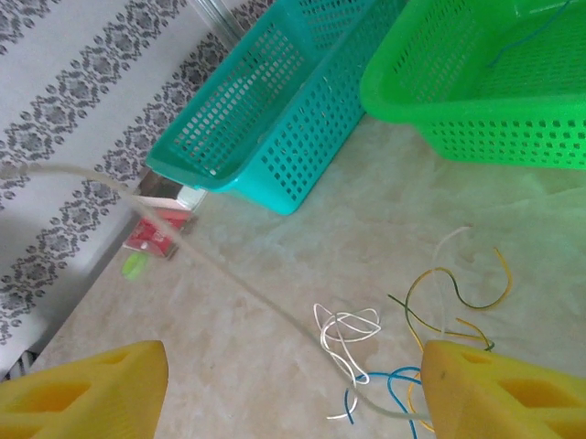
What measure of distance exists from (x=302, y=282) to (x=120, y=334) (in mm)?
293

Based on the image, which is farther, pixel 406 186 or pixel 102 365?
pixel 406 186

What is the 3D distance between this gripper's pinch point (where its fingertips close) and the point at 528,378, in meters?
0.052

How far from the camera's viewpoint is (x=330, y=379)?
10.94 inches

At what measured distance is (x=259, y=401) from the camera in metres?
0.301

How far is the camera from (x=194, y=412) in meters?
0.335

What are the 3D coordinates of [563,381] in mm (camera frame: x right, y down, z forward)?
(52, 31, 69)

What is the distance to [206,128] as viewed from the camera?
21.19 inches

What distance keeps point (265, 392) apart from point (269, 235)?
17.4 cm

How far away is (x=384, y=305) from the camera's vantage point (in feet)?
0.940

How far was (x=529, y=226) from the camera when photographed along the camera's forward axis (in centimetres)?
25.5

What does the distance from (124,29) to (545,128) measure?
694 millimetres

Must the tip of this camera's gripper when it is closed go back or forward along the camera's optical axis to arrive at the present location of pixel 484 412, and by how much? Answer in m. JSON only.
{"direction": "back", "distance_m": 0.028}

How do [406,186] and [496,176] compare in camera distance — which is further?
[406,186]

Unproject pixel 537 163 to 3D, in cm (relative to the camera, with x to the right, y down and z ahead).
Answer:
(18.0, -4.4, 26.2)

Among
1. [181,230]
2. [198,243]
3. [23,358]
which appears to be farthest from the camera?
[23,358]

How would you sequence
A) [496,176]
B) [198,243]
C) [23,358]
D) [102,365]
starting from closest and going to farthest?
[102,365], [496,176], [198,243], [23,358]

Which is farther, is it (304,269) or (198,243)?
(198,243)

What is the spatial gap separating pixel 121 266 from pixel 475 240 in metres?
0.540

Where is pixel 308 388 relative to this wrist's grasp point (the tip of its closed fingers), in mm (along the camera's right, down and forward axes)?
(11, 95, 190)

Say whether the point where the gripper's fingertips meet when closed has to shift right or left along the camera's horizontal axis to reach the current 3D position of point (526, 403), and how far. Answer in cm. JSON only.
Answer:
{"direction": "right", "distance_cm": 4.6}

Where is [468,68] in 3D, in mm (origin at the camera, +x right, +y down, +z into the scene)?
(176, -156, 359)

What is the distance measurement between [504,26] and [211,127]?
38.8 centimetres

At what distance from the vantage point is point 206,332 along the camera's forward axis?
0.388m

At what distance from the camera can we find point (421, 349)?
0.822ft

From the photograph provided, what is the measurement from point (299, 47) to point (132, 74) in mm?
322

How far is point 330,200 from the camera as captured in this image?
393 mm
